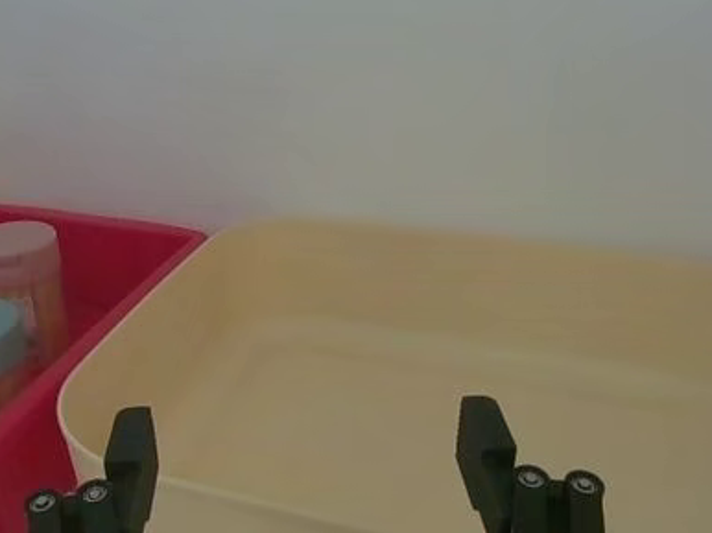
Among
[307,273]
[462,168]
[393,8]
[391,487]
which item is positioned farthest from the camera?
[307,273]

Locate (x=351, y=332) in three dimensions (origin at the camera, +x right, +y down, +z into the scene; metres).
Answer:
(-0.004, 0.044, 0.481)

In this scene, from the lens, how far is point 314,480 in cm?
36.8

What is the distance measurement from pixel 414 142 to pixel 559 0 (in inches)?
4.24

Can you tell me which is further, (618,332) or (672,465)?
(618,332)

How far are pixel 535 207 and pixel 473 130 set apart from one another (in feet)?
0.193

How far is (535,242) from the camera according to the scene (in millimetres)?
442

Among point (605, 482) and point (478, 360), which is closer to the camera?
point (605, 482)

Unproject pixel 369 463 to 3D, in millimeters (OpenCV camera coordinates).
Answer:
(7, 103, 382)

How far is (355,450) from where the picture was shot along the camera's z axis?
389 millimetres

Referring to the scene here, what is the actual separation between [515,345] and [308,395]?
0.136 m

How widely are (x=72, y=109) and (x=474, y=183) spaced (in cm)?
27.0

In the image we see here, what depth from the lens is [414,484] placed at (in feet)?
1.216

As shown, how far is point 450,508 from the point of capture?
360 mm

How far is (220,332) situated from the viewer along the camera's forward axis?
0.446 m

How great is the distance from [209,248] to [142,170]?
0.324 ft

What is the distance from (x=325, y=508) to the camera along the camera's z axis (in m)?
0.353

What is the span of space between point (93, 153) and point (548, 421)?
1.115 ft

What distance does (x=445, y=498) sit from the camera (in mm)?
364

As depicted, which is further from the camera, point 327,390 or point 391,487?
point 327,390

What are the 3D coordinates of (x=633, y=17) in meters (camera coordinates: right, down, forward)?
(0.137, -0.124, 0.376)

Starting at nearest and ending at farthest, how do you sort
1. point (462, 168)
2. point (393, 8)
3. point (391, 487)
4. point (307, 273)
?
point (391, 487), point (393, 8), point (462, 168), point (307, 273)

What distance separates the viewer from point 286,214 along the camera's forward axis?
1.559 feet
